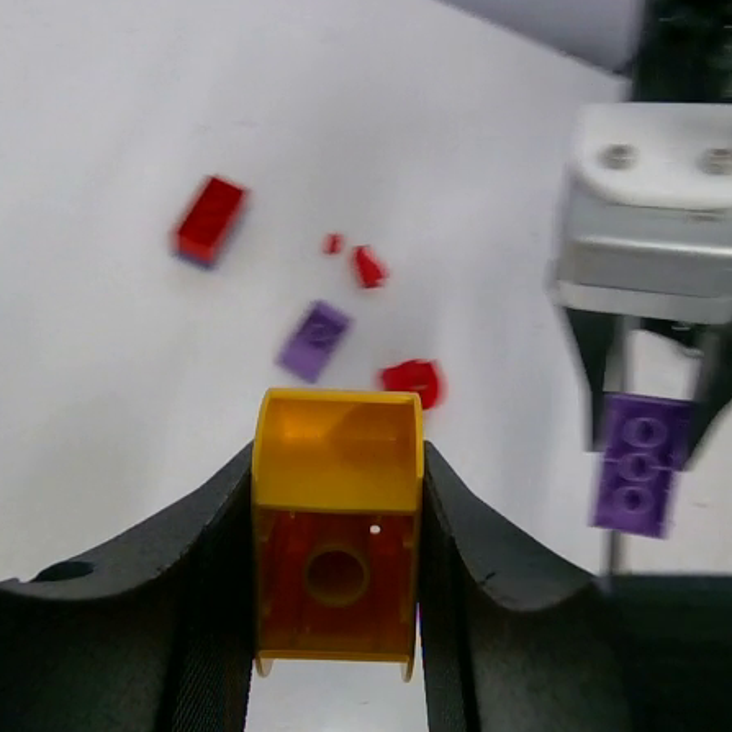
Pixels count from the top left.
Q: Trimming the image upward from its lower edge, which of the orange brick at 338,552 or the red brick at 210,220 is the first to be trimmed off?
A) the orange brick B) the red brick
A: A
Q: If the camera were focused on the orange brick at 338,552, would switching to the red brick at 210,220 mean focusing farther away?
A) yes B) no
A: A
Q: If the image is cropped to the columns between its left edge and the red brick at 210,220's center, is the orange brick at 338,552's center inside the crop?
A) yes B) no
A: B
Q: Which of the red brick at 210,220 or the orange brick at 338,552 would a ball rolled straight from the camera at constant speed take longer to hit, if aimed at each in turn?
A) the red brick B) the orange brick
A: A
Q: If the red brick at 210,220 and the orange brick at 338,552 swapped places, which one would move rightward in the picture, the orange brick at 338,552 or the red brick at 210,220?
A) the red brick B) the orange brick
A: A
